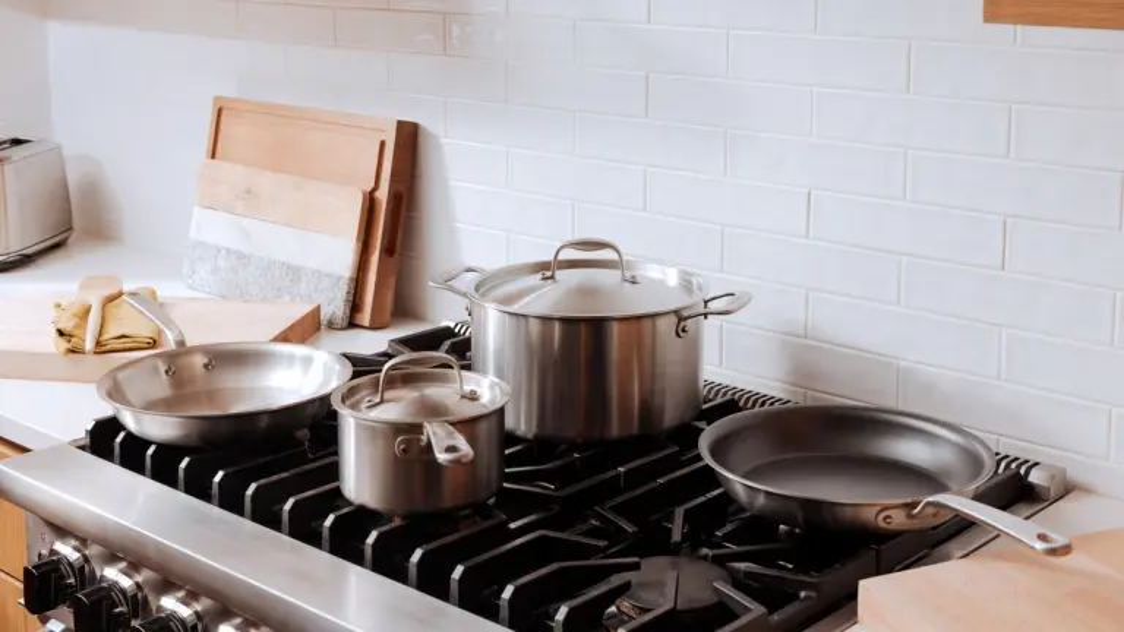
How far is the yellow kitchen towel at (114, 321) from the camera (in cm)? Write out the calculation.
Endpoints: (54, 341), (160, 331)
Actual size ≈ 16.0 cm
Apparent size = sqrt((160 - 54)^2 + (341 - 331)^2) = 106 px
Focal length ≈ 1460 px
Distance = focal length * actual size / apparent size = 1460 * 16.0 / 106 = 220.4 cm
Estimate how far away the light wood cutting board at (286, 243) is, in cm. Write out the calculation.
Endpoints: (189, 227), (359, 260)
Actual size ≈ 29.2 cm
Apparent size = sqrt((359 - 189)^2 + (260 - 227)^2) = 173 px
Distance = focal length * actual size / apparent size = 1460 * 29.2 / 173 = 246.4 cm
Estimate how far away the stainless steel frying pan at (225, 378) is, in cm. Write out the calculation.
Endpoints: (124, 300), (352, 369)
Actual size ≈ 30.8 cm
Apparent size = sqrt((352 - 124)^2 + (369 - 300)^2) = 238 px
Distance = focal length * actual size / apparent size = 1460 * 30.8 / 238 = 188.9 cm
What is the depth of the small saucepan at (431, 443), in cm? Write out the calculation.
Endpoints: (330, 400), (509, 400)
Actual size ≈ 18.4 cm
Apparent size = 509 - 330 = 179 px
Distance = focal length * actual size / apparent size = 1460 * 18.4 / 179 = 150.1 cm
